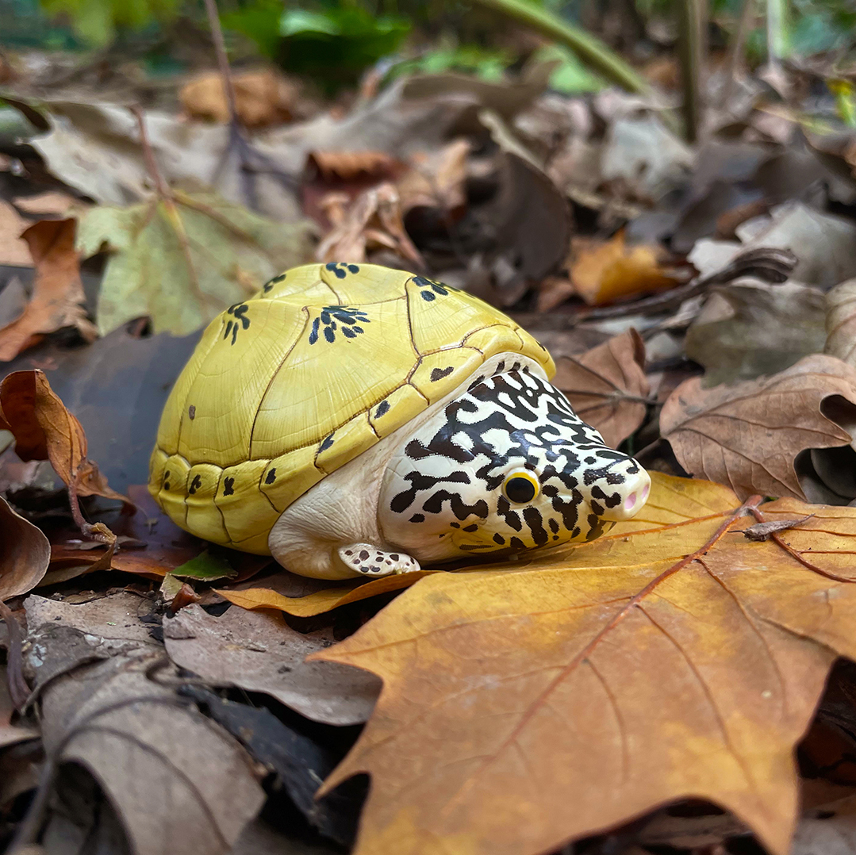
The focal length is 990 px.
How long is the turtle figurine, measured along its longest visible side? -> roughly 10.5 cm
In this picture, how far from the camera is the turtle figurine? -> roughly 20.9 cm
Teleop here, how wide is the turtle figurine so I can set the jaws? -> roughly 6.7 cm
